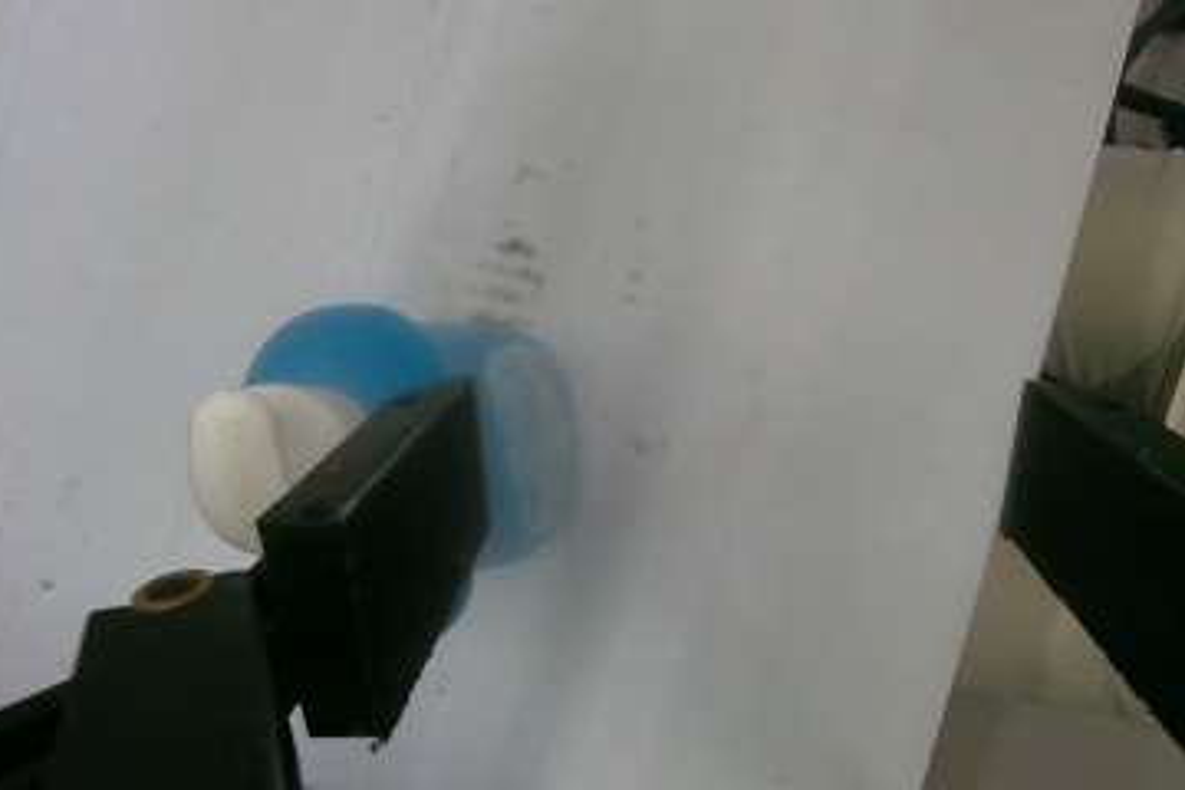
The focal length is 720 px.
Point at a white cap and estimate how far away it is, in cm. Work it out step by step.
Position in the image: (264, 429)
Endpoints: (202, 514), (299, 389)
Apparent size = sqrt((299 - 202)^2 + (514 - 389)^2) = 158 px
Real size ≈ 2.8 cm
Distance = focal length * real size / apparent size = 720 * 2.8 / 158 = 12.8 cm
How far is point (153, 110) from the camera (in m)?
0.32
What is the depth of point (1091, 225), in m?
0.42
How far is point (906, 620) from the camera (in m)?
0.31
